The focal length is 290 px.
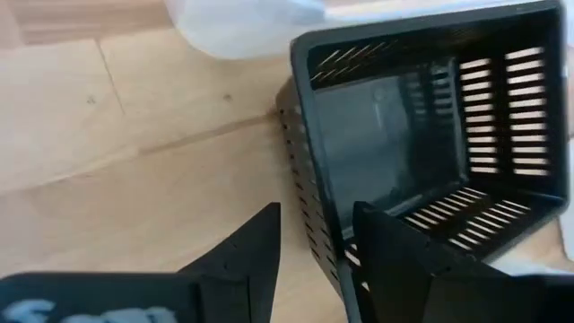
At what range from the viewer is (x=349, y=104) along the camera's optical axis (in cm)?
16.2

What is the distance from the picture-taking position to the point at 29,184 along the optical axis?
106 mm

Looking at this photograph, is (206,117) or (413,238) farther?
(206,117)

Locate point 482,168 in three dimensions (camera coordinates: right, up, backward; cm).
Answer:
(12.7, -0.2, -18.9)

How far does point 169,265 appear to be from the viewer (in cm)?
13.0

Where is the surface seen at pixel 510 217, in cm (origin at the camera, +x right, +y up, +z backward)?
(12.0, -2.8, -15.5)

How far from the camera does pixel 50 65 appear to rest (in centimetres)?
10.6

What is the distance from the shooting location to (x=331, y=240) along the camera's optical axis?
101mm

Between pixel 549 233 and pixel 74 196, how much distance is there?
37.8 centimetres

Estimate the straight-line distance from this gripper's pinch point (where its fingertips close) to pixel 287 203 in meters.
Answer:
0.045

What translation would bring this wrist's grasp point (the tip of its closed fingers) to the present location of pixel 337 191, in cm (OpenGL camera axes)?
(1.7, 0.4, -5.4)

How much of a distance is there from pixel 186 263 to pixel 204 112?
2.73 inches

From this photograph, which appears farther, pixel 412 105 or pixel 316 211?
pixel 412 105

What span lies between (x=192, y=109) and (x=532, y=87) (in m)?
0.178

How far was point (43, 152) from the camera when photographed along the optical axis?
10.8 centimetres

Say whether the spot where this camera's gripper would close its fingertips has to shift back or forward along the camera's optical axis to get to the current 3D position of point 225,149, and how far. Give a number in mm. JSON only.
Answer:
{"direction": "forward", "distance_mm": 28}

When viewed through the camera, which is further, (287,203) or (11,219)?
(287,203)

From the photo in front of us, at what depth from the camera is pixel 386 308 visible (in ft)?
0.259

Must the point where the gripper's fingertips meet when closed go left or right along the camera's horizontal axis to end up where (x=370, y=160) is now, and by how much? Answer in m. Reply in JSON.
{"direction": "right", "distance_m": 0.038}

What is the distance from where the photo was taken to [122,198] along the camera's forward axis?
0.120 m

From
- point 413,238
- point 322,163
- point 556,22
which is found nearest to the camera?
point 413,238

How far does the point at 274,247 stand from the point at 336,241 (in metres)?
0.026

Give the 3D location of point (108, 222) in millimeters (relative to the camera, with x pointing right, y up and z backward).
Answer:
(-74, -23, -118)

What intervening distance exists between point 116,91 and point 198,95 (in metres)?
0.032

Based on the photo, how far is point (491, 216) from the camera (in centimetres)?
15.9

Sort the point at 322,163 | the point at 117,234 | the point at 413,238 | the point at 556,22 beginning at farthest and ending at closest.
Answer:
the point at 556,22, the point at 117,234, the point at 322,163, the point at 413,238

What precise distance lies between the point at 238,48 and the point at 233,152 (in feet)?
0.160
